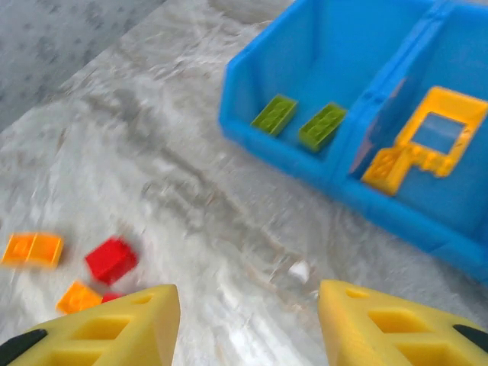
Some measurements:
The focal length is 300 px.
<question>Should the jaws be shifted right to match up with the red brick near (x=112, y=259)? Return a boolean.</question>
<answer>False</answer>
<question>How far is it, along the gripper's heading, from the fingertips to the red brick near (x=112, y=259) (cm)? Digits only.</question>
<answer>18.0</answer>
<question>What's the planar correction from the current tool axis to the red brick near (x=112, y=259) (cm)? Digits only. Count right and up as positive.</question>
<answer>(-14.1, -13.5)</answer>
